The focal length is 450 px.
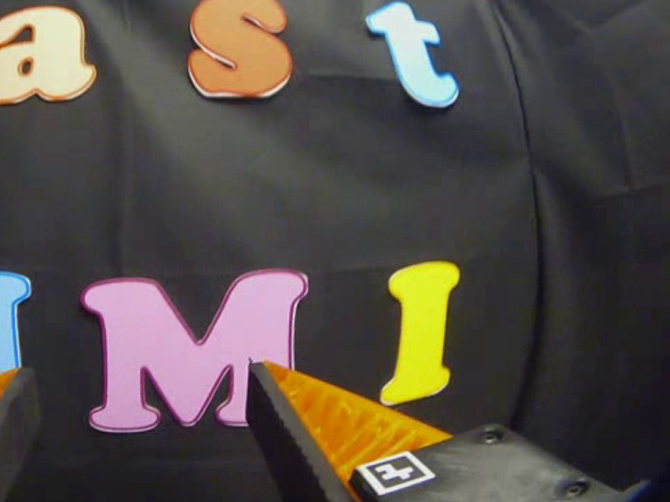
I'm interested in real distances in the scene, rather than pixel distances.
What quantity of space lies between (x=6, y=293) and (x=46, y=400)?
0.696 feet

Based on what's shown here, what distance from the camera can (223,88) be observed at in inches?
28.67

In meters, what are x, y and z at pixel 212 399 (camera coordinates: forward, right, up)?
(0.670, -0.171, -0.275)

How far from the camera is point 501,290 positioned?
0.91 meters

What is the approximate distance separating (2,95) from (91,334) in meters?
0.50

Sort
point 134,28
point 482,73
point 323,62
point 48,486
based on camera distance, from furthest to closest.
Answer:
point 482,73, point 323,62, point 134,28, point 48,486

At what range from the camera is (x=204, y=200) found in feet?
2.25

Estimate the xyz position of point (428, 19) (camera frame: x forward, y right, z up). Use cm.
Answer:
(96.6, 28.5, 60.5)

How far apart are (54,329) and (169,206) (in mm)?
289

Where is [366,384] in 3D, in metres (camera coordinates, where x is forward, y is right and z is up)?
(0.773, 0.074, -0.266)

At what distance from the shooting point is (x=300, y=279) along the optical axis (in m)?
0.73

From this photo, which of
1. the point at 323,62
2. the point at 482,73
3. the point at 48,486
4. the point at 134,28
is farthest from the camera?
the point at 482,73

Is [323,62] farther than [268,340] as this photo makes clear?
Yes

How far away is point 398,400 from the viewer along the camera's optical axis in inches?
31.47

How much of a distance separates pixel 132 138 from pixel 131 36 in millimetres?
246

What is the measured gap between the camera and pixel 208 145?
705 millimetres

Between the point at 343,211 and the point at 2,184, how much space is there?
1.898ft

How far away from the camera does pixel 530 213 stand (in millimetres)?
975

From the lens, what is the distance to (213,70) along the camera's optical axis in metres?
0.72

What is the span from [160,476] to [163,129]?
0.68 metres

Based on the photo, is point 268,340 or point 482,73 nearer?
point 268,340

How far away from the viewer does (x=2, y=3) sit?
571mm
